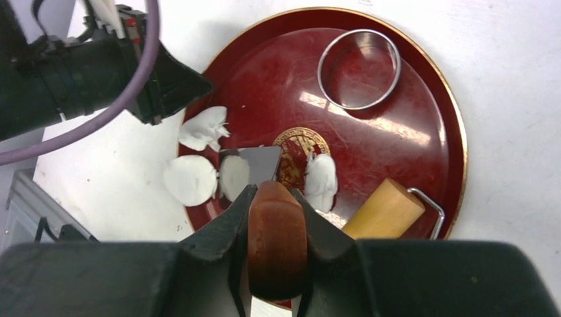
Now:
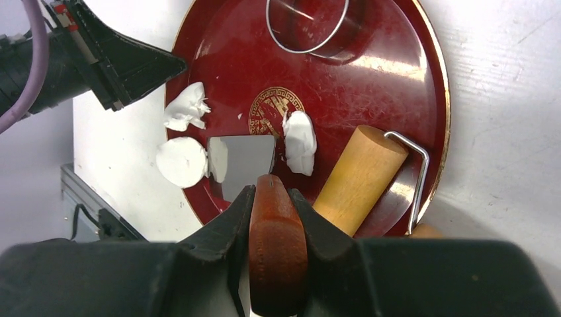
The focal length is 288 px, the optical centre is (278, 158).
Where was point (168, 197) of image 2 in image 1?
[162, 218]
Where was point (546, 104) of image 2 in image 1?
[545, 180]
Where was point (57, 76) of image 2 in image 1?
[105, 87]
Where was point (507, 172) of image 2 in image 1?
[512, 229]
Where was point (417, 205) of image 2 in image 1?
hidden
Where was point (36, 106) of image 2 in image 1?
[73, 114]
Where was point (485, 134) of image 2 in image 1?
[497, 197]
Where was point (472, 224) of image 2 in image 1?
hidden
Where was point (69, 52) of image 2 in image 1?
[126, 67]
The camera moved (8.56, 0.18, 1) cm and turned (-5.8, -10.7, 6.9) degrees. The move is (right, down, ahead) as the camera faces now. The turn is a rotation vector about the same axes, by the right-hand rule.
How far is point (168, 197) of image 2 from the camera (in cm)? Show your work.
Match in image 1: (162, 218)
Lens distortion: small
Without the rotation = (162, 218) rotated by (5.8, 10.7, -6.9) degrees = (228, 195)
Shift in x = 228 - 168 = 60 px
Pixels from centre = 228 - 278 = -50 px
Depth = (focal length * move right - pixels from centre * move ahead) / shift = (288 * 8.56 - (-50) * 1) / 60 = (2465.28 - (-50)) / 60 = 2515.28 / 60 = 41.9 cm
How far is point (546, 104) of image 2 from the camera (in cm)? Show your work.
Match in image 1: (545, 180)
Lens distortion: small
Without the rotation = (545, 180) rotated by (5.8, 10.7, -6.9) degrees = (668, 109)
Shift in x = 668 - 546 = 122 px
Pixels from centre = 668 - 278 = 390 px
Depth = (focal length * move right - pixels from centre * move ahead) / shift = (288 * 8.56 - 390 * 1) / 122 = (2465.28 - 390) / 122 = 2075.28 / 122 = 17.0 cm
